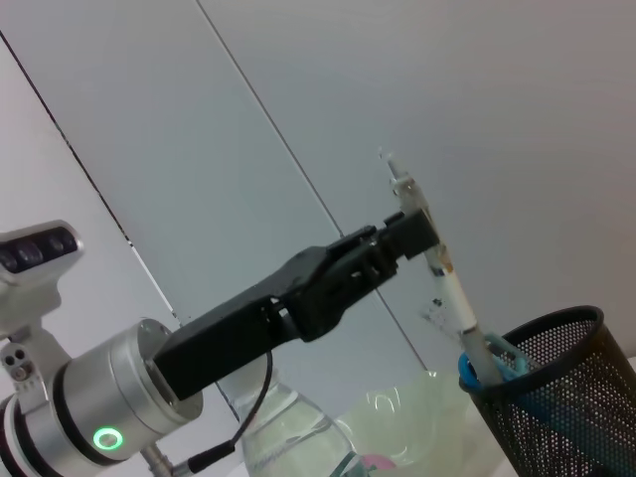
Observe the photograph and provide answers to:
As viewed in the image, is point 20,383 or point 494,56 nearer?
point 20,383

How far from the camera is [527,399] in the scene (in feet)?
0.958

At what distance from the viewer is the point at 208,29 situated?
650 mm

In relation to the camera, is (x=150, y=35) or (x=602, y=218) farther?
(x=150, y=35)

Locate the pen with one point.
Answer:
(437, 269)

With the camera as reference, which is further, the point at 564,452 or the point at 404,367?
the point at 404,367

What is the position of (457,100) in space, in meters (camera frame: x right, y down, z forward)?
(0.111, -0.116, 0.503)

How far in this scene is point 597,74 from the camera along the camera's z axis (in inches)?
17.05

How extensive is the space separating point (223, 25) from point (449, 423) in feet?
1.480

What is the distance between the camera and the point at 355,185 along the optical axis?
60.4 centimetres

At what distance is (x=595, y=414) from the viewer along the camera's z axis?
0.943 ft

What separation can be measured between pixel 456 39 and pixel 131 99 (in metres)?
0.466

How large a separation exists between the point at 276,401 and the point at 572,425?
156mm

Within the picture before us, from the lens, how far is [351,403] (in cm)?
74.2

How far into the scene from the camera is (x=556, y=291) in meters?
0.515

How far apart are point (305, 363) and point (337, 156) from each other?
0.296m

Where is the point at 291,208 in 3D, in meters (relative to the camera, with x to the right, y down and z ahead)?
(-0.037, -0.035, 0.674)

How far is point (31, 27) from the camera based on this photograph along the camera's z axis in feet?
2.848
